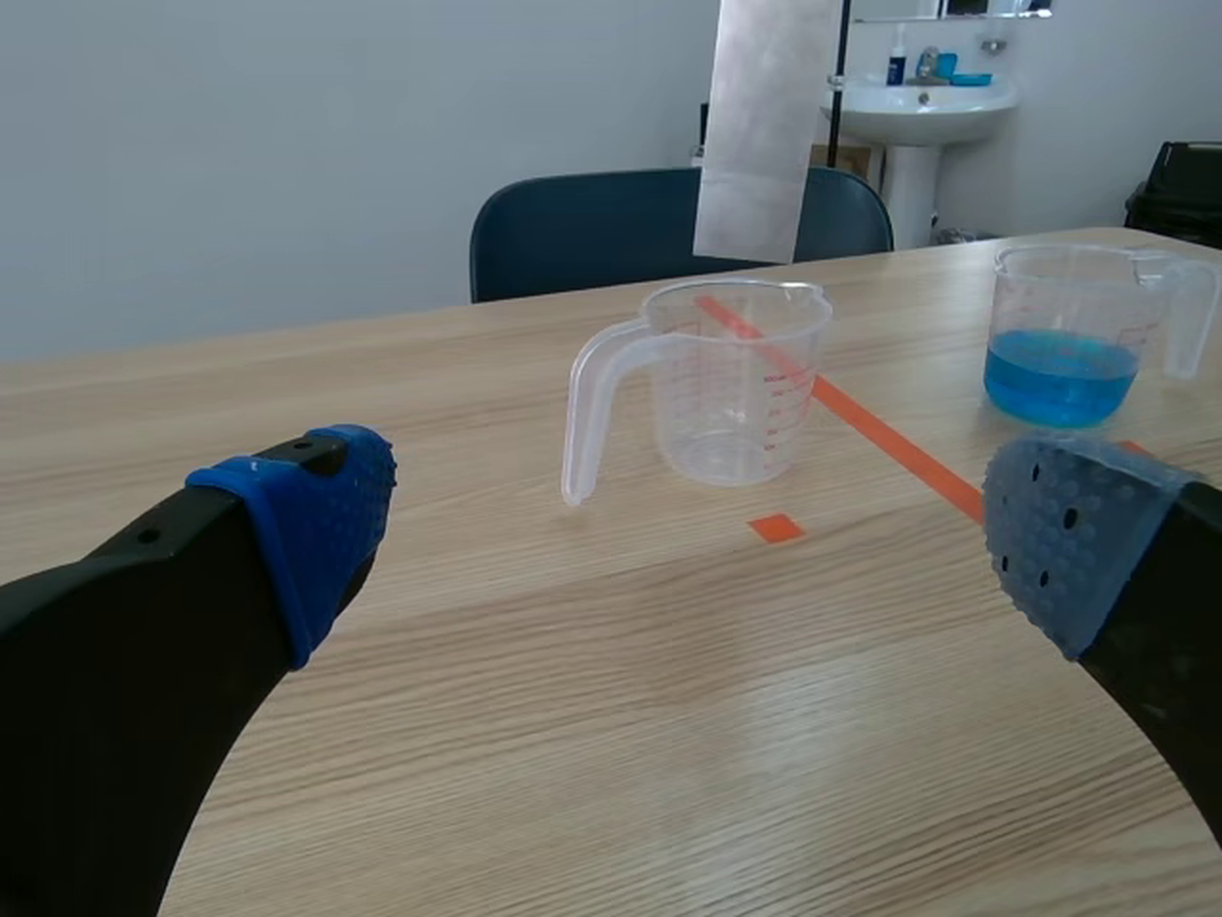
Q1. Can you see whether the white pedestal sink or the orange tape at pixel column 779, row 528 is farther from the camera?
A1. The white pedestal sink

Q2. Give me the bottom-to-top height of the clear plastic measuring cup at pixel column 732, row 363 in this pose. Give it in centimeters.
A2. Roughly 9.0 cm

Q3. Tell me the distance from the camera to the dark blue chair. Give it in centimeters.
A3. Roughly 75.3 cm

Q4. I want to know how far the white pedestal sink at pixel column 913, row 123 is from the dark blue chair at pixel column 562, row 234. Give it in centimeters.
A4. Roughly 182.2 cm

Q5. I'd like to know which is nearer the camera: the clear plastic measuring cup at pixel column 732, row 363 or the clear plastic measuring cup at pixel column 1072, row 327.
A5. The clear plastic measuring cup at pixel column 732, row 363

